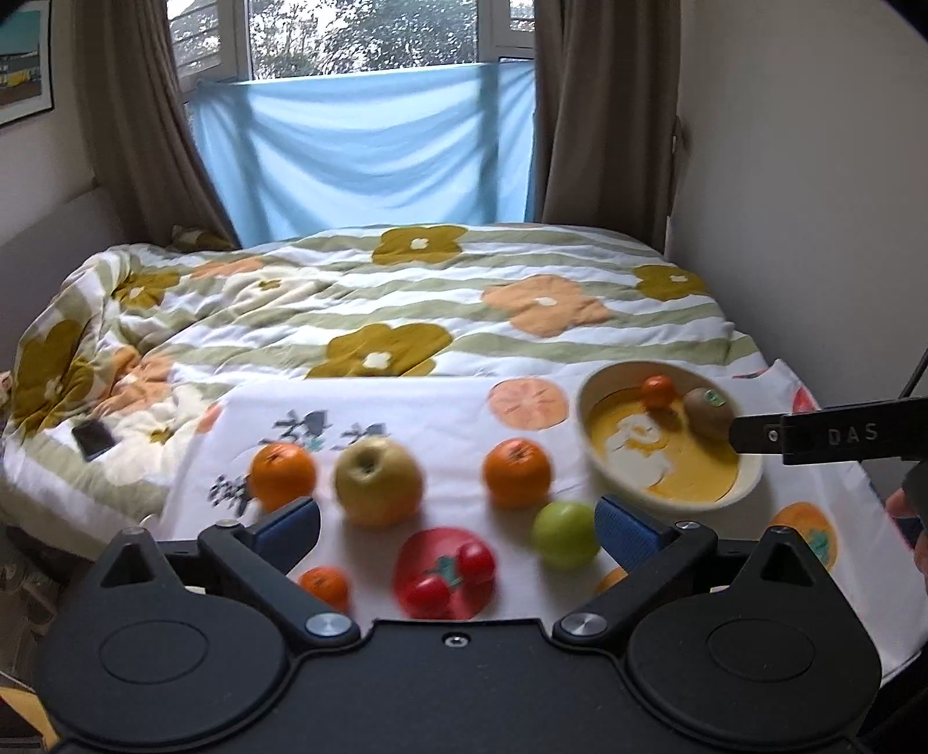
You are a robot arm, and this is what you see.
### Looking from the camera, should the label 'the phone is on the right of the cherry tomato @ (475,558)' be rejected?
yes

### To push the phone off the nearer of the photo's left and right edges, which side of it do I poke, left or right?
right

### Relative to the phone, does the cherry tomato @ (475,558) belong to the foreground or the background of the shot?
the foreground

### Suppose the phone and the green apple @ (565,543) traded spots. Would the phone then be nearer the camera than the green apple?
yes

